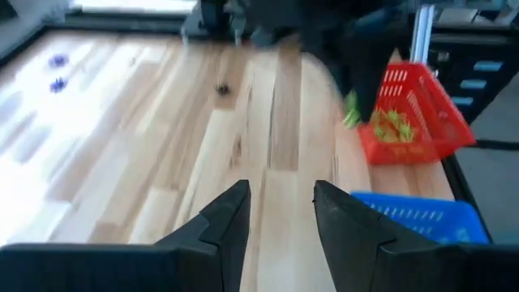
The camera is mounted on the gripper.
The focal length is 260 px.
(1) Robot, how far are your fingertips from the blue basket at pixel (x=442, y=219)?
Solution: roughly 0.219 meters
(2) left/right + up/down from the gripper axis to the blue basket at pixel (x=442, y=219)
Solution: right: 0.162 meters and down: 0.093 meters
